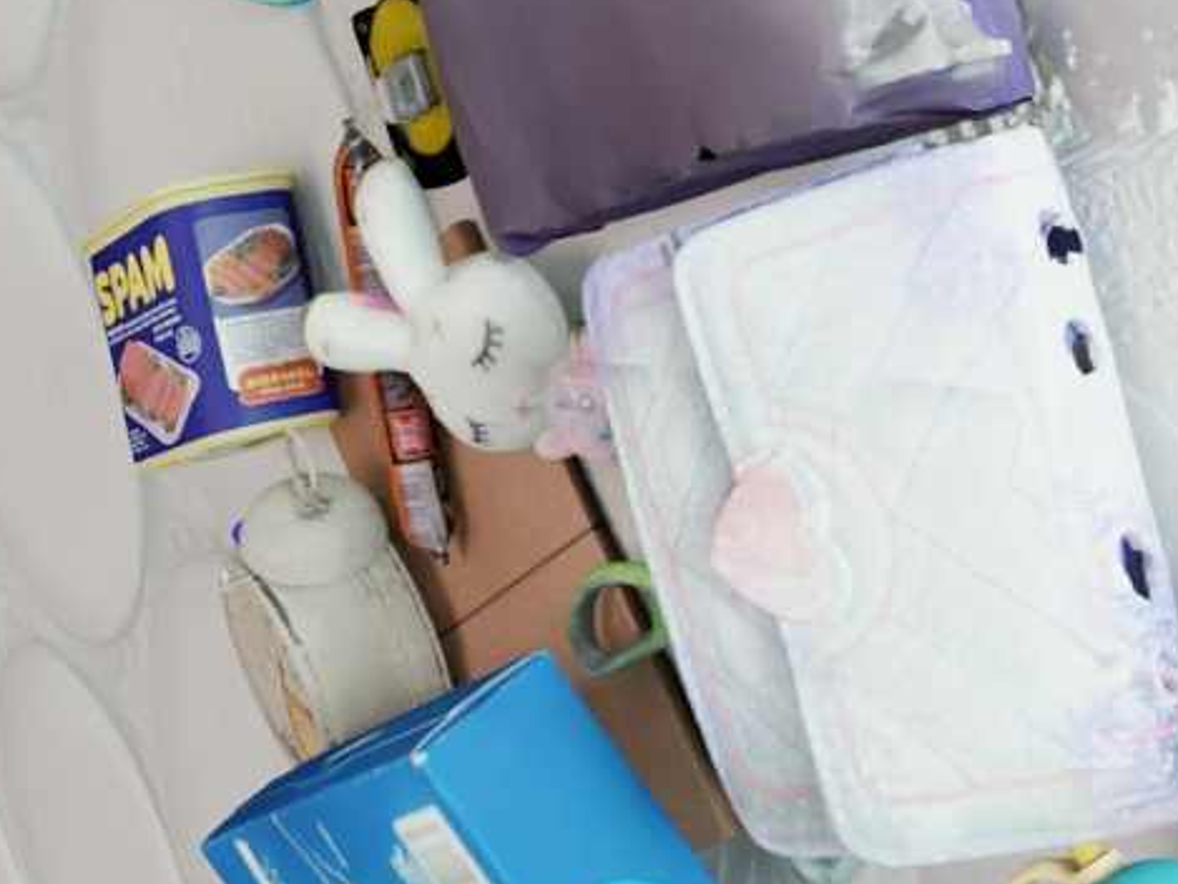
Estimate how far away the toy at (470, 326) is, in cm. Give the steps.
Edge pixels: (312, 300), (589, 451)
True size ≈ 9.5 cm
Size in the image = √((589 - 312)² + (451 - 300)²) = 315 px
Focal length ≈ 2300 px
Depth = focal length × true size / size in the image = 2300 × 9.5 / 315 = 69.4 cm
